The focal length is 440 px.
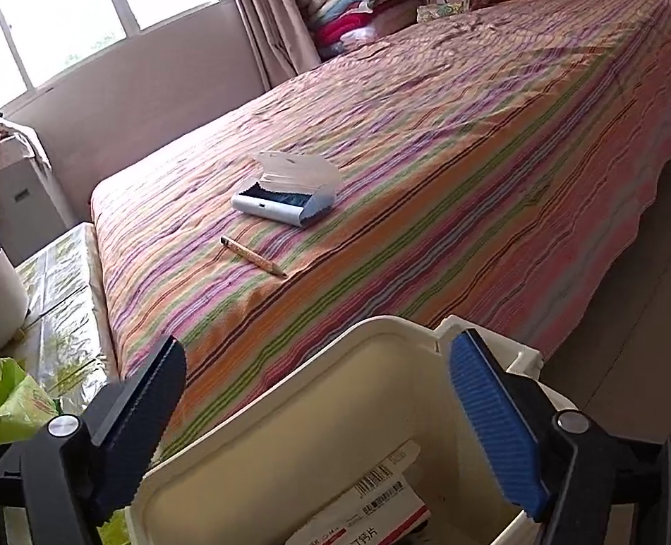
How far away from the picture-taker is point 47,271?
0.742m

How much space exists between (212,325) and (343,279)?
121 mm

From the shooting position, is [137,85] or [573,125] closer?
[573,125]

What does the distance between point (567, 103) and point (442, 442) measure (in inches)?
20.15

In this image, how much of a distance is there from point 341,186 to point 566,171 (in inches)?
12.88

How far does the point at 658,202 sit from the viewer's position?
0.875 m

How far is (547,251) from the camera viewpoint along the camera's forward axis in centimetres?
53.8

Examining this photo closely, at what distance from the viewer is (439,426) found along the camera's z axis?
29.1 cm

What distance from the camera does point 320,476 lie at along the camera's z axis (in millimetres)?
286

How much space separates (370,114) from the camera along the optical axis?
0.709 meters

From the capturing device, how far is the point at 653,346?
60.9cm

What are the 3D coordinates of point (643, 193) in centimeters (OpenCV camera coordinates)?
(64.0, -14.2, 72.1)

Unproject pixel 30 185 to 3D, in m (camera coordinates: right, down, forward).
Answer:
(-1.509, -0.392, 1.733)

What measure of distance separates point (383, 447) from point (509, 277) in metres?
0.287

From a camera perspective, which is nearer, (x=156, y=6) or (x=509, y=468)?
(x=509, y=468)

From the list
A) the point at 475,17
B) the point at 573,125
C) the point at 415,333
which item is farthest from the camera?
the point at 475,17

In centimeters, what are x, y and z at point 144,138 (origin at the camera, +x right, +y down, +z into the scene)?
(-121.9, -83.9, 248.8)

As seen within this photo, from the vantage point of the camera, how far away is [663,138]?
76.5 cm

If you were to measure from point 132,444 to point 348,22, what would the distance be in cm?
269.1

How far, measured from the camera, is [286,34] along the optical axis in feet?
8.281

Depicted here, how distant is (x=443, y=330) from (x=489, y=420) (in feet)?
0.529

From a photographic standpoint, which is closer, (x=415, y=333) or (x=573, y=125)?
(x=415, y=333)

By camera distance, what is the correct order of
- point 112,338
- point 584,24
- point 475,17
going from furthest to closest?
point 475,17 → point 584,24 → point 112,338
